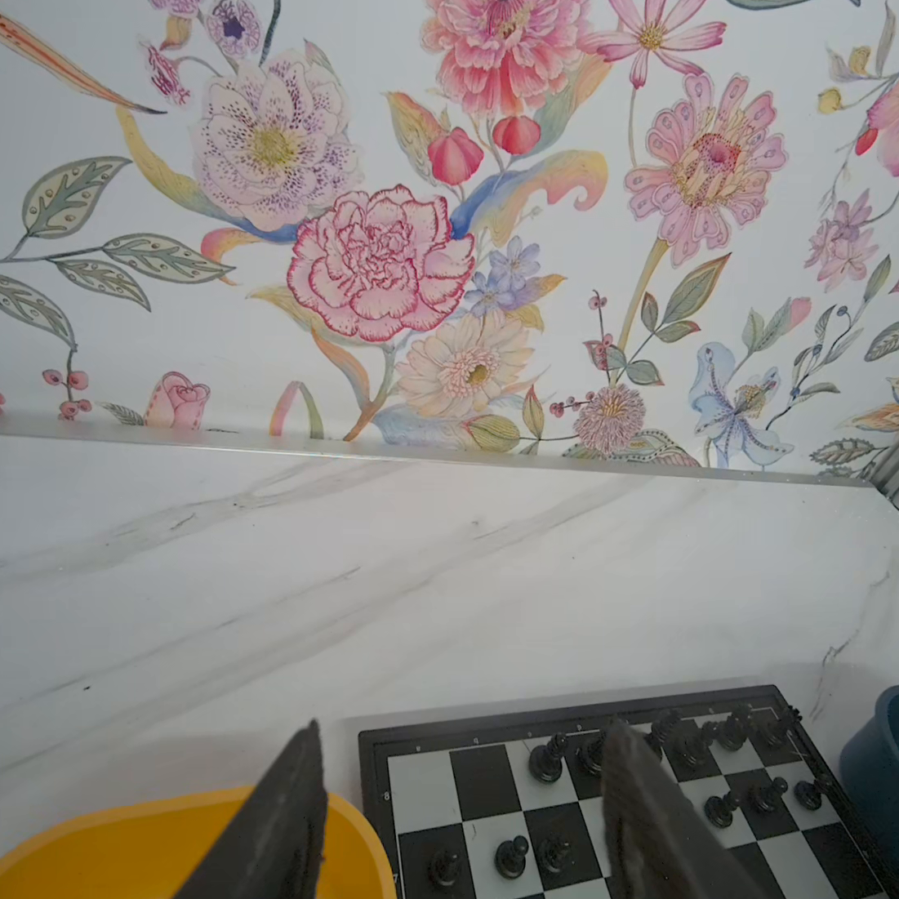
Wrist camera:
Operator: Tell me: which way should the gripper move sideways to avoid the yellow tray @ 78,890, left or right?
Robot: right
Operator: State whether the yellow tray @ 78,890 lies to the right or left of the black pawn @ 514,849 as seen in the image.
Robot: left
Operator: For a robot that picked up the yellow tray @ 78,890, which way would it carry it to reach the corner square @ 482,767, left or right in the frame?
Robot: right
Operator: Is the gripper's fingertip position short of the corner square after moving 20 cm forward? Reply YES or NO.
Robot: NO
